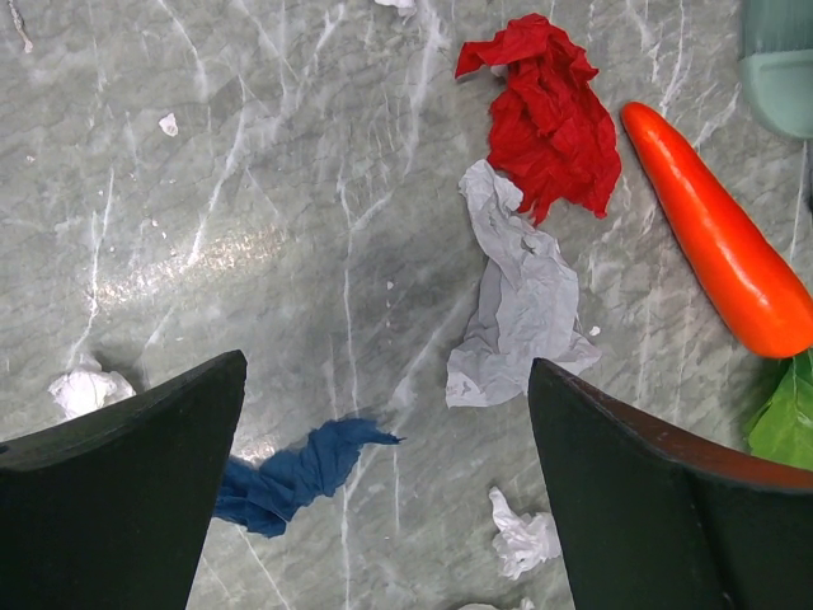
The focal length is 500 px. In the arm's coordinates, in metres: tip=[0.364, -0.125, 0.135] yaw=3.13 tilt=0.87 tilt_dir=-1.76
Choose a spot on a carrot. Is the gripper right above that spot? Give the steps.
Carrot: pixel (757, 295)
Where the gripper would land: (348, 333)
Gap right in the picture ≈ 0.227 m
Gap up in the picture ≈ 0.024 m
Picture right, in the arm's axes = (cos(yaw), sin(yaw)) = (cos(3.13), sin(3.13)) = (-1.000, 0.012)
Picture up, in the arm's axes = (-sin(yaw), cos(yaw)) = (-0.012, -1.000)
Move = gap right × picture right + gap up × picture up = 0.227 × (-1.000, 0.012) + 0.024 × (-0.012, -1.000) = (-0.227, -0.021) m
New position = tip + move = (0.364, -0.125) + (-0.227, -0.021) = (0.137, -0.146) m
Distance to move = √((-0.227)² + (-0.021)²) = 0.228 m
Lined up (within 0.02 m)? 0.228 ≥ 0.02, so no
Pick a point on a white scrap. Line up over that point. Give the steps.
White scrap: pixel (83, 390)
Where the gripper would land: (348, 333)
Gap right in the picture ≈ -0.122 m
Gap up in the picture ≈ -0.023 m
Picture right, in the arm's axes = (cos(yaw), sin(yaw)) = (cos(3.13), sin(3.13)) = (-1.000, 0.012)
Picture up, in the arm's axes = (-sin(yaw), cos(yaw)) = (-0.012, -1.000)
Move = gap right × picture right + gap up × picture up = -0.122 × (-1.000, 0.012) + (-0.023) × (-0.012, -1.000) = (0.122, 0.022) m
New position = tip + move = (0.364, -0.125) + (0.122, 0.022) = (0.486, -0.103) m
Distance to move = √(0.122² + 0.022²) = 0.124 m
Lined up before moving (within 0.02 m)? 0.124 ≥ 0.02, so no
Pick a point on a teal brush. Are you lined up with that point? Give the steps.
Teal brush: pixel (778, 26)
Where the gripper would land: (348, 333)
Gap right in the picture ≈ 0.262 m
Gap up in the picture ≈ 0.191 m
Picture right, in the arm's axes = (cos(yaw), sin(yaw)) = (cos(3.13), sin(3.13)) = (-1.000, 0.012)
Picture up, in the arm's axes = (-sin(yaw), cos(yaw)) = (-0.012, -1.000)
Move = gap right × picture right + gap up × picture up = 0.262 × (-1.000, 0.012) + 0.191 × (-0.012, -1.000) = (-0.264, -0.188) m
New position = tip + move = (0.364, -0.125) + (-0.264, -0.188) = (0.100, -0.313) m
Distance to move = √((-0.264)² + (-0.188)²) = 0.324 m
Lined up (within 0.02 m)? 0.324 ≥ 0.02, so no
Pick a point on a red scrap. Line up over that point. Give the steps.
Red scrap: pixel (551, 139)
Where the gripper would land: (348, 333)
Gap right in the picture ≈ 0.097 m
Gap up in the picture ≈ 0.101 m
Picture right, in the arm's axes = (cos(yaw), sin(yaw)) = (cos(3.13), sin(3.13)) = (-1.000, 0.012)
Picture up, in the arm's axes = (-sin(yaw), cos(yaw)) = (-0.012, -1.000)
Move = gap right × picture right + gap up × picture up = 0.097 × (-1.000, 0.012) + 0.101 × (-0.012, -1.000) = (-0.098, -0.100) m
New position = tip + move = (0.364, -0.125) + (-0.098, -0.100) = (0.266, -0.225) m
Distance to move = √((-0.098)² + (-0.100)²) = 0.140 m
Lined up before moving (within 0.02 m)? 0.140 ≥ 0.02, so no
